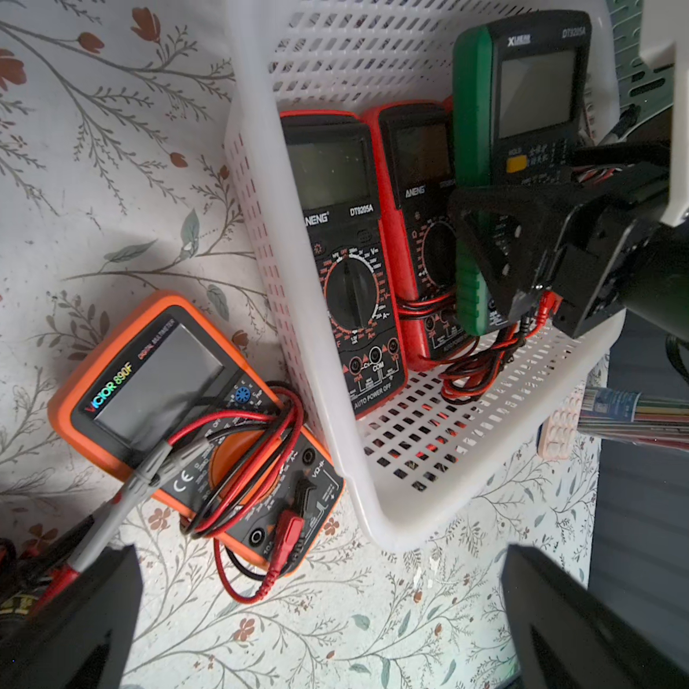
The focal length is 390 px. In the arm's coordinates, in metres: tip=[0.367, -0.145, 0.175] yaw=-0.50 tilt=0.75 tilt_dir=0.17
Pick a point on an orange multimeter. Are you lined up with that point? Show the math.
Orange multimeter: at (164, 372)
Going straight down, the gripper lands at: (179, 456)
Error right in the picture ≈ -0.004 m
Error up in the picture ≈ 0.037 m
Picture right, in the arm's axes = (cos(yaw), sin(yaw)) = (cos(-0.50), sin(-0.50)) = (0.878, -0.479)
Picture up, in the arm's axes = (-sin(yaw), cos(yaw)) = (0.479, 0.878)
Move = error right × picture right + error up × picture up = -0.004 × (0.878, -0.479) + 0.037 × (0.479, 0.878) = (0.014, 0.034) m
Goal = tip + move = (0.367, -0.145) + (0.014, 0.034) = (0.381, -0.111) m
Length of the move = √(0.014² + 0.034²) = 0.037 m
Lined up (within 0.02 m)? 0.037 ≥ 0.02, so no
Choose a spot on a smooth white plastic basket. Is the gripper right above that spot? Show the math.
Smooth white plastic basket: at (334, 54)
Going straight down, the gripper lands at: (179, 456)
Error right in the picture ≈ 0.079 m
Error up in the picture ≈ 0.195 m
Picture right, in the arm's axes = (cos(yaw), sin(yaw)) = (cos(-0.50), sin(-0.50)) = (0.878, -0.479)
Picture up, in the arm's axes = (-sin(yaw), cos(yaw)) = (0.479, 0.878)
Move = error right × picture right + error up × picture up = 0.079 × (0.878, -0.479) + 0.195 × (0.479, 0.878) = (0.163, 0.133) m
Goal = tip + move = (0.367, -0.145) + (0.163, 0.133) = (0.530, -0.012) m
Length of the move = √(0.163² + 0.133²) = 0.210 m
Lined up (within 0.02 m)? 0.210 ≥ 0.02, so no
